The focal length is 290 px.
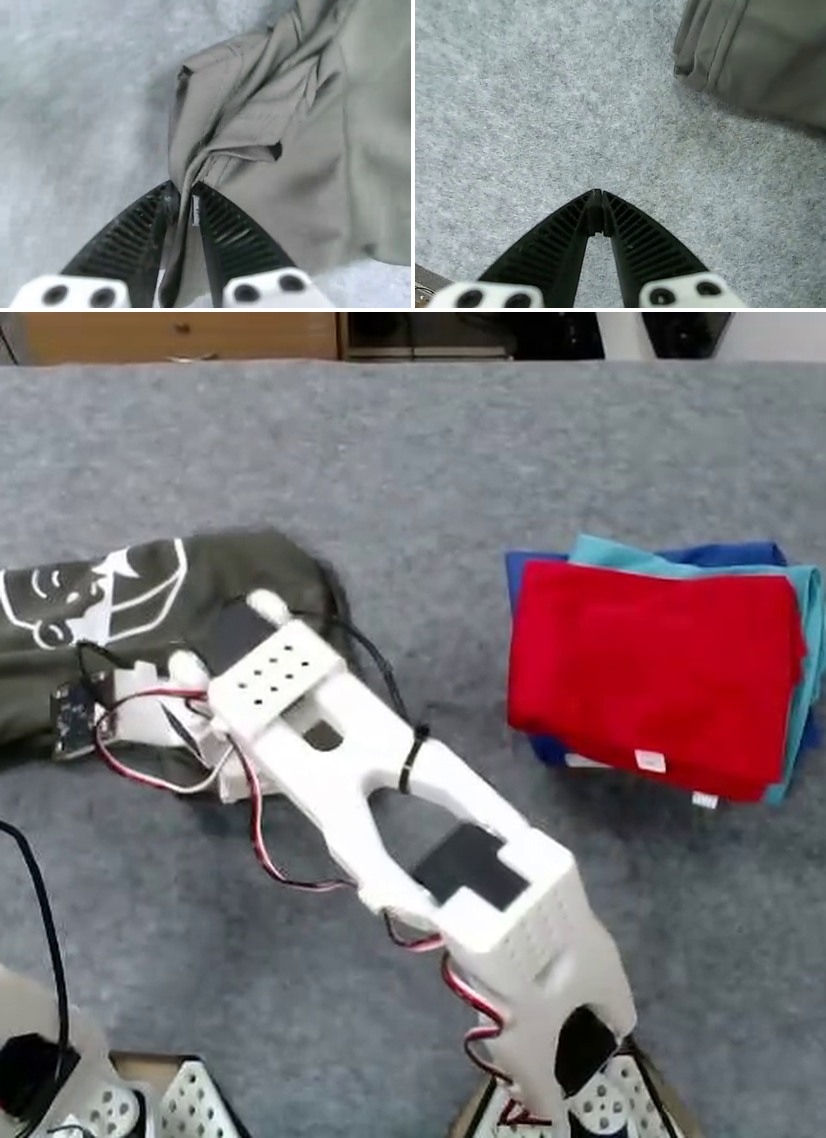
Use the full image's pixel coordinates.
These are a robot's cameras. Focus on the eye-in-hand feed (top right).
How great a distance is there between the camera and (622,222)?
11.1cm

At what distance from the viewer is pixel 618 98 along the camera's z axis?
0.627 feet

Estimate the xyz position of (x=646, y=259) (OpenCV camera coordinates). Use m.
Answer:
(0.010, 0.033, 0.088)

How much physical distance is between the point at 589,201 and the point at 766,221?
0.165 meters

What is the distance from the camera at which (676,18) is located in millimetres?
172

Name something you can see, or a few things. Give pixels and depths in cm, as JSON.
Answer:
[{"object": "olive shirt", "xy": [762, 51], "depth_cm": 16.6}]

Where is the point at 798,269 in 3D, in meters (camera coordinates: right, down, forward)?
(0.155, 0.100, 0.244)

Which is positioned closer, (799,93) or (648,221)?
(648,221)

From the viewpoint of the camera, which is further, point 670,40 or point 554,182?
point 554,182

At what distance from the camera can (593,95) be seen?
7.50 inches

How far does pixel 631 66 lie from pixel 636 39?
0.053 feet

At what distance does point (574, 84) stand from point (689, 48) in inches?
2.92

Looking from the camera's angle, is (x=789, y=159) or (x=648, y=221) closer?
(x=648, y=221)

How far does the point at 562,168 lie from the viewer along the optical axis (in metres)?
0.210

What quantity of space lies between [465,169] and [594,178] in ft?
0.307

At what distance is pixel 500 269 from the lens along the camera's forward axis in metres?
0.084

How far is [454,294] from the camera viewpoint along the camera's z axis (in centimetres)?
7.0

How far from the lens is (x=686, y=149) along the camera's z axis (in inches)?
8.02
